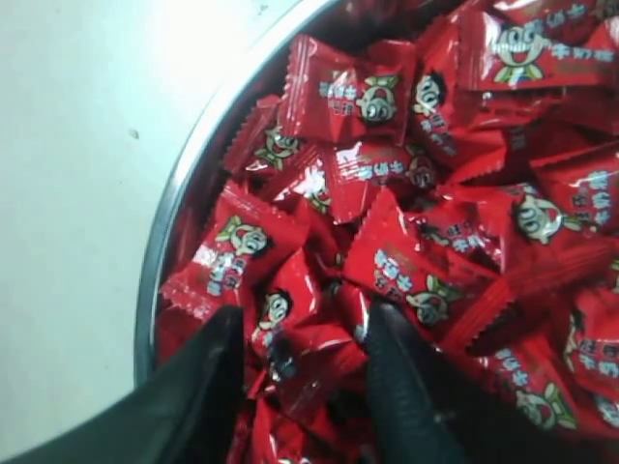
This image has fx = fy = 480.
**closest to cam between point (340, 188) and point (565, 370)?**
Point (565, 370).

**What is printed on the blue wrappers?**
The wrappers are red, with a cartoon face and white characters.

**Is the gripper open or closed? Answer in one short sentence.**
The gripper is open, with a gap between its two dark fingers.

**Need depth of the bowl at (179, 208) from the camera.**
15.4 cm.

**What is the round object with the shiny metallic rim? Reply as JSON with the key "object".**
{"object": "bowl"}

